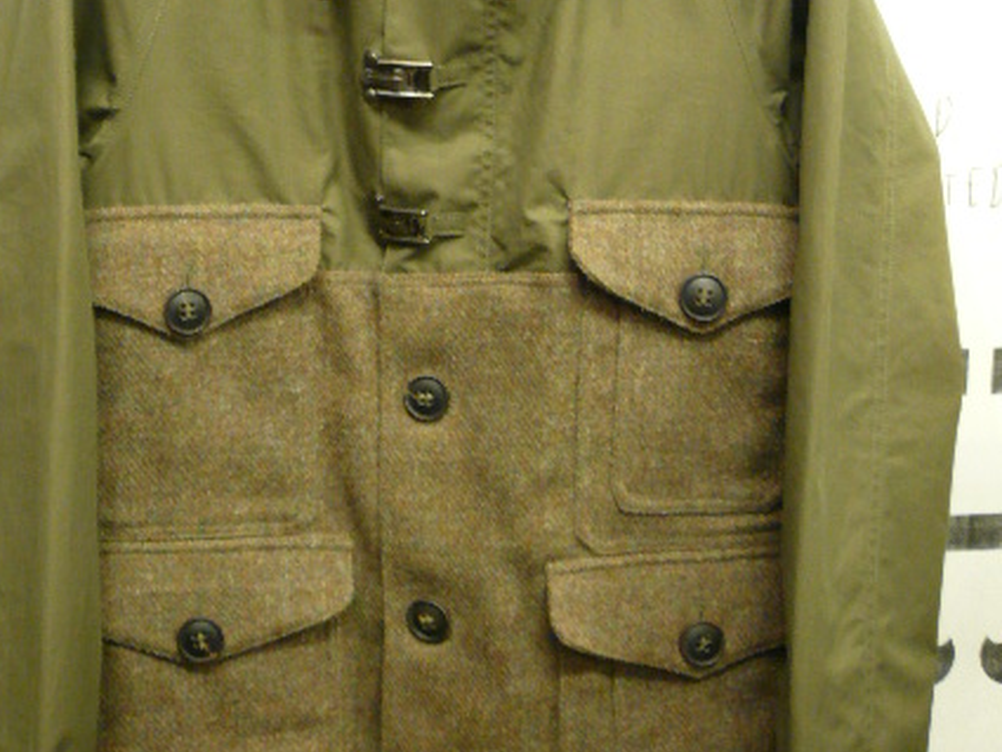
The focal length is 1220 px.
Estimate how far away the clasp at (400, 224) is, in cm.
73.3
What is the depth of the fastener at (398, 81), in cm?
72.8
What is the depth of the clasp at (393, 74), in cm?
72.8
